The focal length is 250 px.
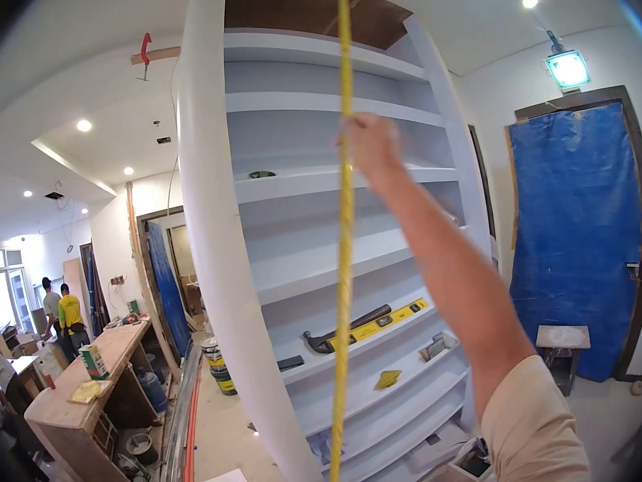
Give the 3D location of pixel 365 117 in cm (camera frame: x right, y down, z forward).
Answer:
(5.8, -16.3, 29.4)

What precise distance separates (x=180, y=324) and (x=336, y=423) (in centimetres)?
384.3

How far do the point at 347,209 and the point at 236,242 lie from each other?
271mm

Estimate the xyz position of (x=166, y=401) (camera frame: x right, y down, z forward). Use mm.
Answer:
(-1605, 1639, 1761)

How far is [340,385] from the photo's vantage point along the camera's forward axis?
28.9 cm

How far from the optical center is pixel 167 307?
9.709ft

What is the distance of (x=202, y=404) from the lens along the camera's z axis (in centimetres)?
196.1

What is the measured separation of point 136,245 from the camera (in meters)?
2.616

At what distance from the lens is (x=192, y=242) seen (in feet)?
1.631

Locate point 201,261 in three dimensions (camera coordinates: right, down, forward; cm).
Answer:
(-26.1, 4.4, 49.4)

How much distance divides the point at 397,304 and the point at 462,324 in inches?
27.24

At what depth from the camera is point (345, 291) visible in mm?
302

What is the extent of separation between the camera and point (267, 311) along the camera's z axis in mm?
799

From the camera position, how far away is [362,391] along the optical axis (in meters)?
0.784

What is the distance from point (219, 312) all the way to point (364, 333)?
0.480 meters

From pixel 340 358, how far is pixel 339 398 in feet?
0.212

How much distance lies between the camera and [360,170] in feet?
0.969
